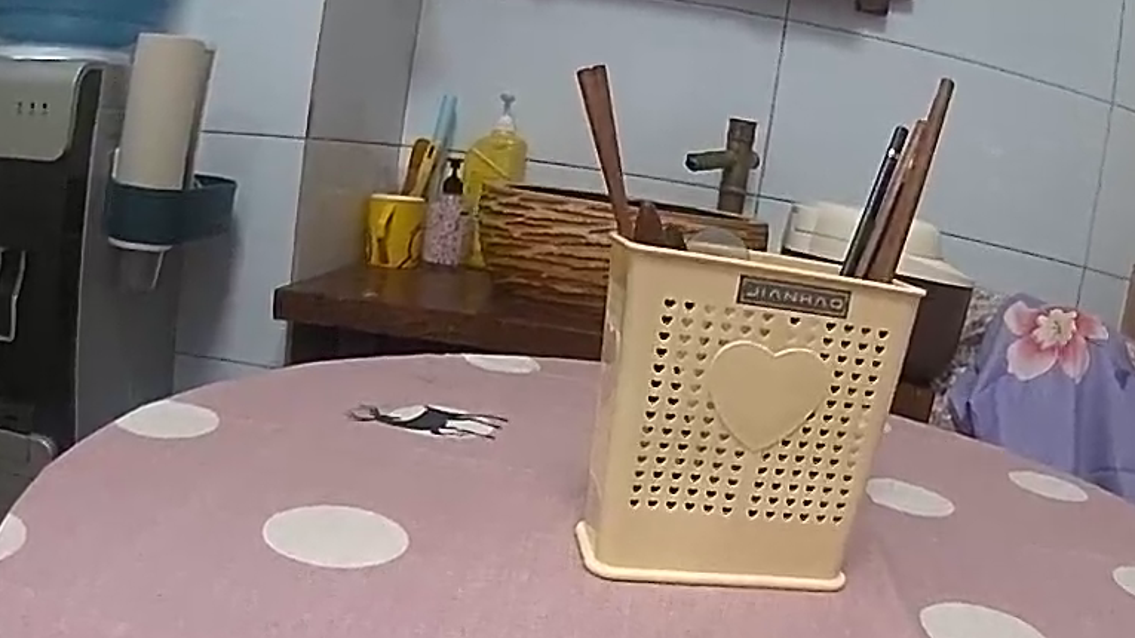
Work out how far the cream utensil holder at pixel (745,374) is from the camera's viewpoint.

Depth: 399 mm.

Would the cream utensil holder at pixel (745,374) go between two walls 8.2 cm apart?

No

